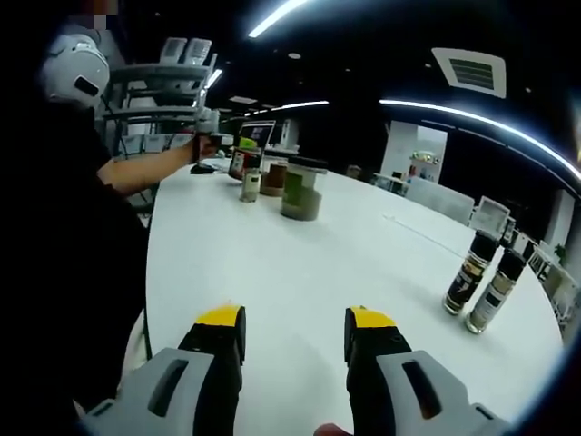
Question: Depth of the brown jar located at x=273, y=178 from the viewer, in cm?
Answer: 49.2 cm.

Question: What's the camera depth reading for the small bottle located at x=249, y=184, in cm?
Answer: 41.9 cm.

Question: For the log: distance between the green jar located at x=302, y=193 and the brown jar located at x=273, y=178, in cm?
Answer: 15.6 cm.

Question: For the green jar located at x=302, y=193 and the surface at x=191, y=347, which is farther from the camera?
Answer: The green jar located at x=302, y=193.

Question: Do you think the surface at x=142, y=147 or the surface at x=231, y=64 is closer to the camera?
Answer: The surface at x=142, y=147.

